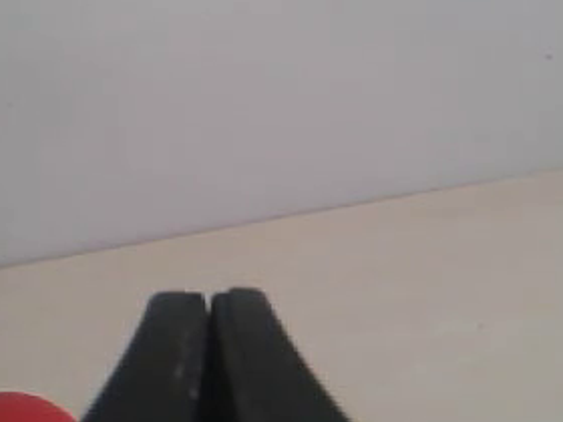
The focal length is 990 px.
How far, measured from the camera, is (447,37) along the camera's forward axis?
643 mm

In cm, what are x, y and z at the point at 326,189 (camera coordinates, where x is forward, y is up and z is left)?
(70.2, 1.5, -3.2)

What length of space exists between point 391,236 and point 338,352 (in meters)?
0.125

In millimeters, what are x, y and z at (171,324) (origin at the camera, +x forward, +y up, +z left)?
(107, -12, 12)

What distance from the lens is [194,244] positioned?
2.318ft

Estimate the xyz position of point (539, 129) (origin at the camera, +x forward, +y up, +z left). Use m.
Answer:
(0.671, 0.055, -0.170)

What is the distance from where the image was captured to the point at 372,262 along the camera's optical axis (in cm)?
62.8

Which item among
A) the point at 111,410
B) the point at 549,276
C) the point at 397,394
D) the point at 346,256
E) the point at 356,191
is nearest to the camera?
the point at 111,410

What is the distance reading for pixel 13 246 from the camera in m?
0.740

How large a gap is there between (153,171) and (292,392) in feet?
2.023

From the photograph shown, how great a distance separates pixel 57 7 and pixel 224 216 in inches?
7.51

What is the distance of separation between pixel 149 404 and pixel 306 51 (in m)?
0.575

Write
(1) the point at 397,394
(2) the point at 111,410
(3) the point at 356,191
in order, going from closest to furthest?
1. (2) the point at 111,410
2. (1) the point at 397,394
3. (3) the point at 356,191

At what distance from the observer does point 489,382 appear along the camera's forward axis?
1.651 ft

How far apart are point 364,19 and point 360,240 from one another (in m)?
0.144

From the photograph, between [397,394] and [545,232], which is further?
[545,232]

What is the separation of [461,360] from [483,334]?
0.076 feet

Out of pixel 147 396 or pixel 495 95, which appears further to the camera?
pixel 495 95

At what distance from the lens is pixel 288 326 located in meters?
0.585

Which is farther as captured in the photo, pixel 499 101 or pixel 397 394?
pixel 499 101

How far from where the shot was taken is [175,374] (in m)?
0.096

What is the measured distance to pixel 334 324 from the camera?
1.892 feet

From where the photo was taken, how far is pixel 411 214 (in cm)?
67.5
